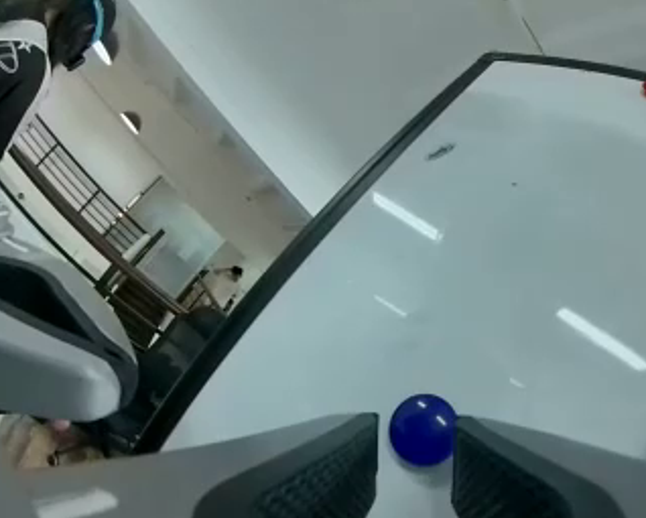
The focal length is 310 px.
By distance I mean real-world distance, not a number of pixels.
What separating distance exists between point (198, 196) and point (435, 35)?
13.874 ft

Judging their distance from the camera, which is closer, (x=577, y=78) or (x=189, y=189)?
(x=577, y=78)

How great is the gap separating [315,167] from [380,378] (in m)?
3.234

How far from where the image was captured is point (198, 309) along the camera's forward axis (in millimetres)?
2061

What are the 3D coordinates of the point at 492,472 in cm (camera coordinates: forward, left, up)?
(6.8, -4.6, -6.3)

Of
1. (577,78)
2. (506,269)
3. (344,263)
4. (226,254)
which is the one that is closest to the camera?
(506,269)

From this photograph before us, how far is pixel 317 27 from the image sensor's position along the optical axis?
2.449 metres

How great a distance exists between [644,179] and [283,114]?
3.147m

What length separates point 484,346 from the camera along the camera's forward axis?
0.123 m

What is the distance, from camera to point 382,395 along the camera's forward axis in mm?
133

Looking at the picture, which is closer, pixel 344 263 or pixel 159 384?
pixel 344 263

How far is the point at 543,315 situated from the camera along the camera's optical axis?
116mm

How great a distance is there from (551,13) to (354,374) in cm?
252.8

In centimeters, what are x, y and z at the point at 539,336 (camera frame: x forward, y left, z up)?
(11.2, -9.5, -3.6)

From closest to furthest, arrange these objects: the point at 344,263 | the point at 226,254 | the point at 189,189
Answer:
the point at 344,263 < the point at 189,189 < the point at 226,254

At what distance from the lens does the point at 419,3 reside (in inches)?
75.72

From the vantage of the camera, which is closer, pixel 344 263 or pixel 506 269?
pixel 506 269

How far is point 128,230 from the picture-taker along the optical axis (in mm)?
5164

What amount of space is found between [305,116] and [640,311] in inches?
126.70

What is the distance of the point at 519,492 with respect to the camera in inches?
2.17

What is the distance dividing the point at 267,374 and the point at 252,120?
9.824 ft

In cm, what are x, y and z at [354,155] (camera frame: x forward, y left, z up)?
(325.8, -30.8, 112.5)

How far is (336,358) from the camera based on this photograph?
0.512 feet
